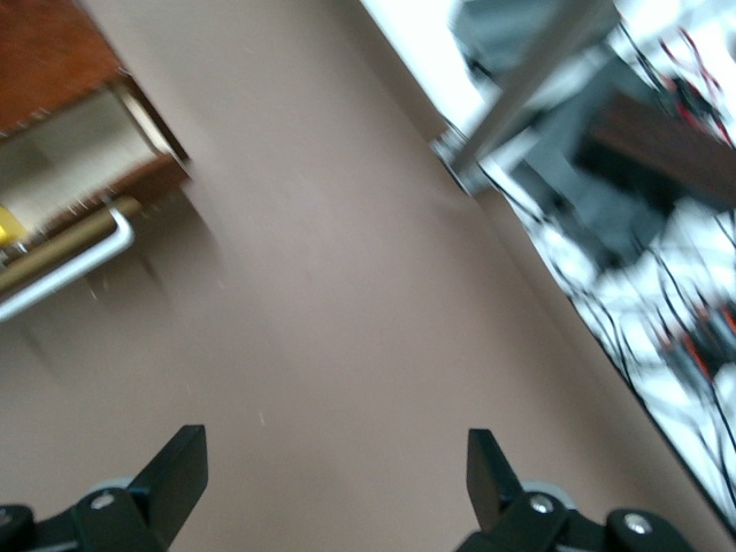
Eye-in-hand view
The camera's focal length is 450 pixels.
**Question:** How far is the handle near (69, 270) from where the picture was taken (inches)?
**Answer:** The depth is 18.0in.

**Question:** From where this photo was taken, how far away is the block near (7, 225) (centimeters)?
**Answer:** About 46.3cm.

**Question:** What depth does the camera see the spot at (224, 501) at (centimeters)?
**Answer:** The camera is 57.5cm from the spot at (224, 501).

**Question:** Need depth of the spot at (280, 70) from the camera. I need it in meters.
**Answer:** Roughly 0.646m from the viewpoint.

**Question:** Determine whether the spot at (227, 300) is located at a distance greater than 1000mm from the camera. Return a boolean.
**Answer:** False

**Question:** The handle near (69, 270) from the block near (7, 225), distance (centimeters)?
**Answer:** Straight line: 8.4cm.

